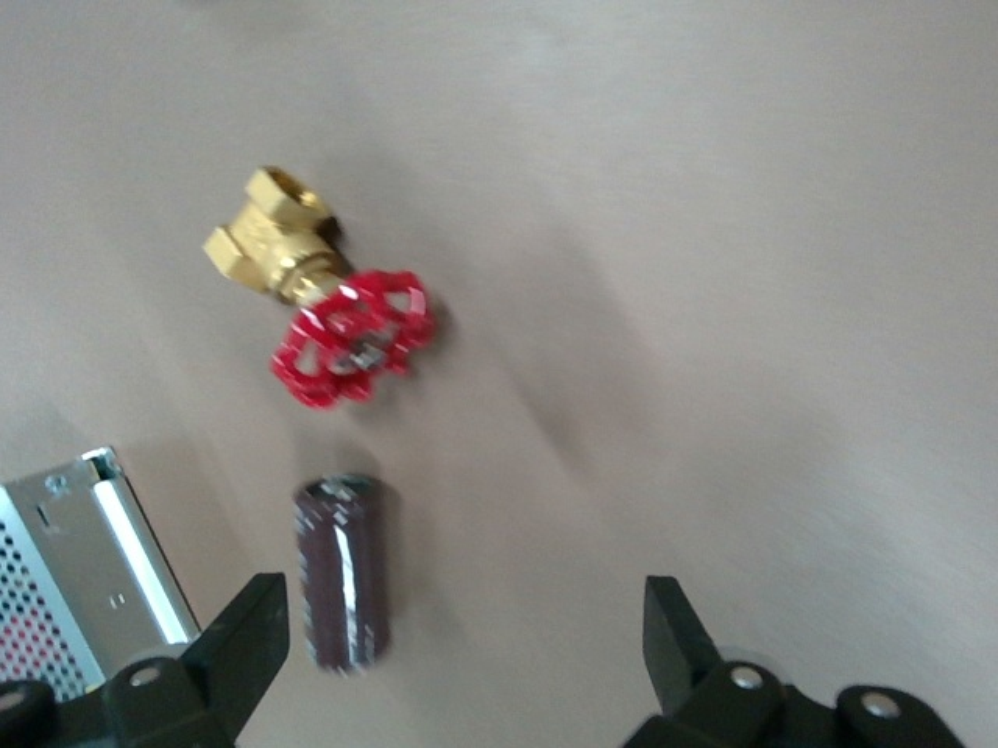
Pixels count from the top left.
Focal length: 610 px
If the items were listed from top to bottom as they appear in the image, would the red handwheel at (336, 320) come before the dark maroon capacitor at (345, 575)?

Yes

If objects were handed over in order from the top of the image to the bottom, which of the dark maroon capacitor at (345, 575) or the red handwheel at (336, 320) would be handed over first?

The red handwheel

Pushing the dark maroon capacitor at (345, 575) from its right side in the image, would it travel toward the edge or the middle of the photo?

The edge

